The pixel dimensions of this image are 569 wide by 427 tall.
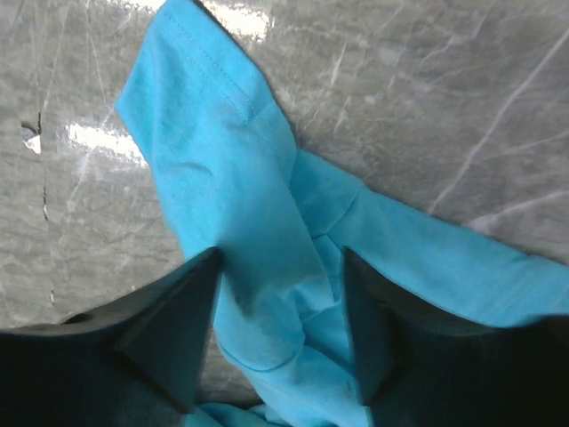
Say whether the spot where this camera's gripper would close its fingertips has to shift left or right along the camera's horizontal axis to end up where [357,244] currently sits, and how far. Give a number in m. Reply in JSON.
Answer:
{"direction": "right", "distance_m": 0.037}

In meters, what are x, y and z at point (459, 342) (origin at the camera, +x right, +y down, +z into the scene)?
(0.021, 0.016, 0.044)

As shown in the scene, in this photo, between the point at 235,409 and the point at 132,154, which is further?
the point at 235,409

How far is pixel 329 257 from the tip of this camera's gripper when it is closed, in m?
0.03

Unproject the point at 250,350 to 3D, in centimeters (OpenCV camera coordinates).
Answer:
(-1.8, 6.0, 15.1)

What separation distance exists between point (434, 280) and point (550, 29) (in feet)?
0.39

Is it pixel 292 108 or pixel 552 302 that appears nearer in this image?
pixel 292 108

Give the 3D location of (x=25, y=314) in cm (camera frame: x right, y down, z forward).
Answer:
(-18.0, 6.9, 23.4)

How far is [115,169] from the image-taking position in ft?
0.59

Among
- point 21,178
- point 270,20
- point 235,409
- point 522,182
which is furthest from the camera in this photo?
point 235,409

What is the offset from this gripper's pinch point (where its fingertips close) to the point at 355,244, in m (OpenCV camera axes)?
(0.036, -0.003, 0.018)

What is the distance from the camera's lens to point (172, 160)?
0.509 ft

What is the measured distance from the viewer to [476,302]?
0.18 metres

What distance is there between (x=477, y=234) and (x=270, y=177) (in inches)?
4.37

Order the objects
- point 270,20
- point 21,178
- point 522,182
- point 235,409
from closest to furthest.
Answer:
point 270,20
point 522,182
point 21,178
point 235,409

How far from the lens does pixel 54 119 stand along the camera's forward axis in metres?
0.17

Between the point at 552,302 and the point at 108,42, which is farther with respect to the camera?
the point at 552,302

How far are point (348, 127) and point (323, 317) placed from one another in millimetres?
101

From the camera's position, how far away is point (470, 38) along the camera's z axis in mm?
142

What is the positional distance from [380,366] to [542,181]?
14.0 cm

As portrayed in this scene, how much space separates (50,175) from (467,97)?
0.21 metres

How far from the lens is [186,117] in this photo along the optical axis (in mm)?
154

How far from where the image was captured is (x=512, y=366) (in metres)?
0.04

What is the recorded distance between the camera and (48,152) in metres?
0.18

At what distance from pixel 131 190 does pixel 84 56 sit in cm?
6.7

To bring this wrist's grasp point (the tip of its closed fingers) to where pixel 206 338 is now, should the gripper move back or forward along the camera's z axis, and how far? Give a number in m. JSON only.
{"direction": "back", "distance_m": 0.023}

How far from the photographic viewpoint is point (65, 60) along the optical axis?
16.0 cm
